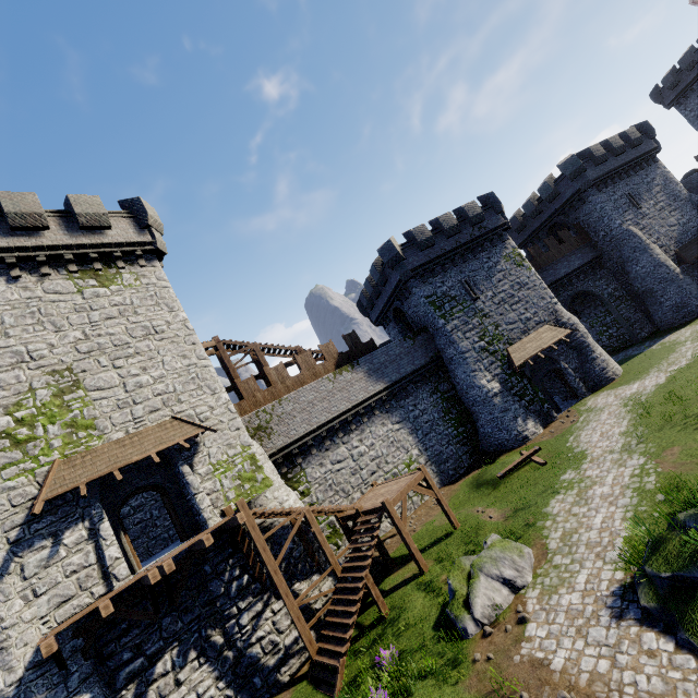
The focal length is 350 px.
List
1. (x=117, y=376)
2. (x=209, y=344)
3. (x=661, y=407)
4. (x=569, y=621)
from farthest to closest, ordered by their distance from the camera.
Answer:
(x=209, y=344), (x=661, y=407), (x=117, y=376), (x=569, y=621)

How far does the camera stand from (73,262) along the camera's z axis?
1638 centimetres

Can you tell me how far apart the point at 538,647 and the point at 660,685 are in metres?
2.69

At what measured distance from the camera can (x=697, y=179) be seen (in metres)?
35.0

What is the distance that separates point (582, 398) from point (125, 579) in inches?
1114

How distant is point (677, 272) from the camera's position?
95.6ft

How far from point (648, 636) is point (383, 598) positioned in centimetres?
921

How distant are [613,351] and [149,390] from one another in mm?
38961

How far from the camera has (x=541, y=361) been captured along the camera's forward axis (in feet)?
85.6

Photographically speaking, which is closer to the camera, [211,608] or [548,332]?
[211,608]

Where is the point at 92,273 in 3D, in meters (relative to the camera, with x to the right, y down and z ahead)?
(-12.36, -3.65, 16.80)

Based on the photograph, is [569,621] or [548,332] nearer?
[569,621]

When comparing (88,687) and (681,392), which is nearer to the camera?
(88,687)

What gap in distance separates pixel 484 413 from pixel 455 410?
85.5 inches

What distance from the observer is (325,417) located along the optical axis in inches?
844

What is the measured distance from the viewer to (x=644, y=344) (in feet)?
97.3

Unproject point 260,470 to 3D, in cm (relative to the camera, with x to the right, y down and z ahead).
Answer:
(-425, 581, 1669)

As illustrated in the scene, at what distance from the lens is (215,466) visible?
1570 centimetres

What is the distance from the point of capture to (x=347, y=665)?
1205cm

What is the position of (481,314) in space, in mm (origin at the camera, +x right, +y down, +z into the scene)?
(9919, -2572, 26125)

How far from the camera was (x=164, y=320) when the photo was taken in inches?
695

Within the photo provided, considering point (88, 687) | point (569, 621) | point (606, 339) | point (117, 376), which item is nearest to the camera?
point (569, 621)

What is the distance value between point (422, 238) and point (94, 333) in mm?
21272
